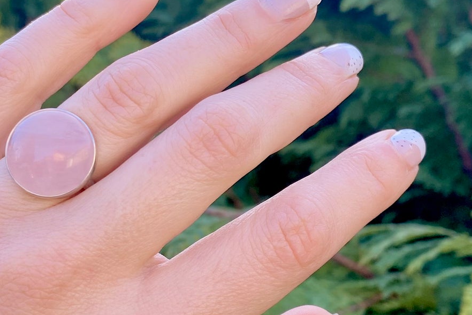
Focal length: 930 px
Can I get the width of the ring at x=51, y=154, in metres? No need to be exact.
0.02 m

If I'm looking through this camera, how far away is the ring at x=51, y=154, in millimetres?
212 mm

